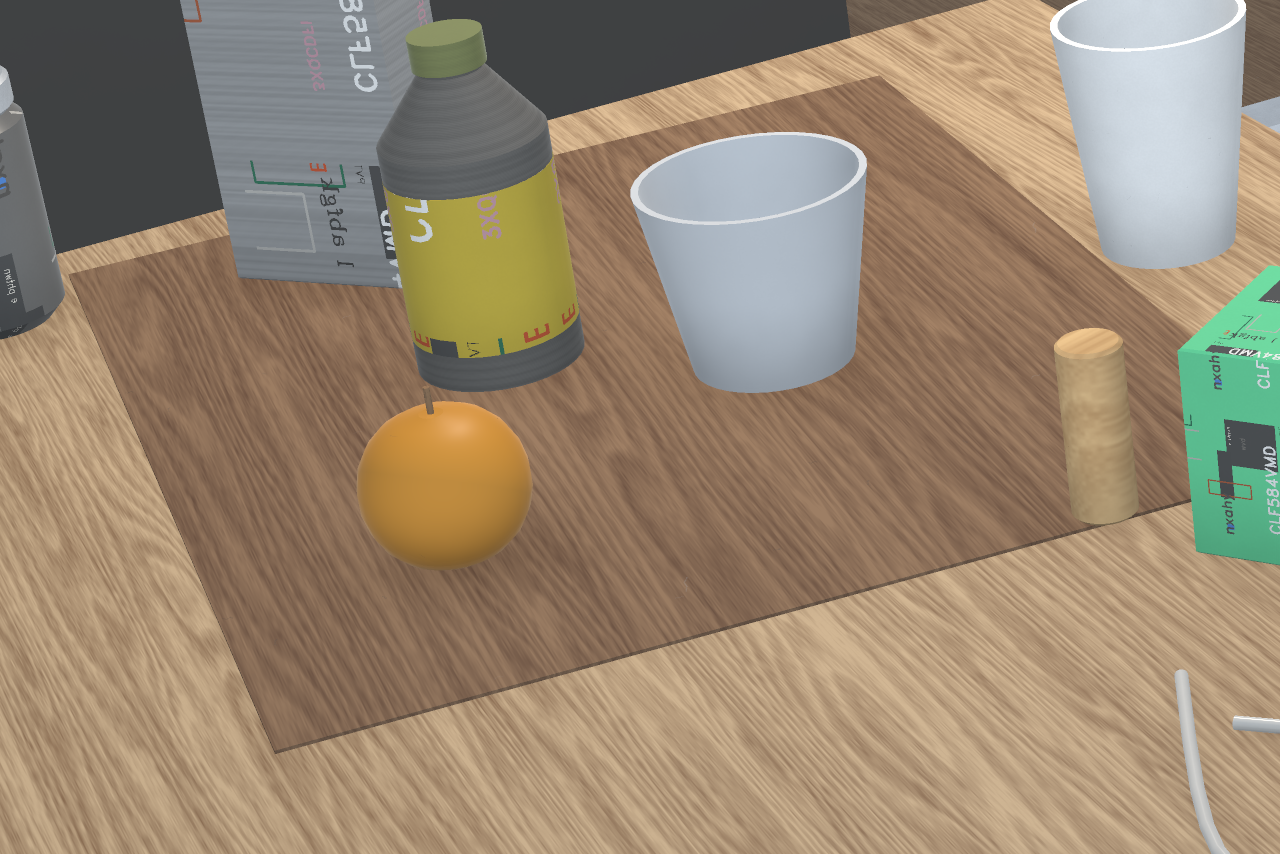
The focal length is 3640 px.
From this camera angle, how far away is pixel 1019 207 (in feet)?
5.01

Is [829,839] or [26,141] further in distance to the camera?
[26,141]

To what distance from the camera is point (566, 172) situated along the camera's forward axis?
1.64m

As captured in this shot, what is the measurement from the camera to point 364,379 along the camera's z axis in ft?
4.81

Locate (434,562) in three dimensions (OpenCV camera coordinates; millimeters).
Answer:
(-72, 48, 1282)

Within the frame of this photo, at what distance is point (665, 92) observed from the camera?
1.72 meters

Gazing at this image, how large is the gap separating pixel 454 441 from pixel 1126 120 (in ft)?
1.05

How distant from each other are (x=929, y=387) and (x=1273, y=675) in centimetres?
26.2

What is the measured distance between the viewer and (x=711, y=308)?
1.38m

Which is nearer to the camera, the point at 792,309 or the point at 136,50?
the point at 792,309

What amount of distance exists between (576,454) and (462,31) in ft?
0.57

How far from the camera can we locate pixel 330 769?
46.74 inches

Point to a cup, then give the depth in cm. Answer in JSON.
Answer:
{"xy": [1156, 122], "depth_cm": 141.6}

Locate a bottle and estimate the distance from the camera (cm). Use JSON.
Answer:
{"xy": [477, 220], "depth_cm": 140.5}

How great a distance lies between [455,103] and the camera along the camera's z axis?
140.0 centimetres

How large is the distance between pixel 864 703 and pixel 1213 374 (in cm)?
15.9

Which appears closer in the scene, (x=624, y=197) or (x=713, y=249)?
(x=713, y=249)

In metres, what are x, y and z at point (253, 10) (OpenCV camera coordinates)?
(-0.161, -0.173, 1.514)

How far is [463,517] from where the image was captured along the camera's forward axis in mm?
1269
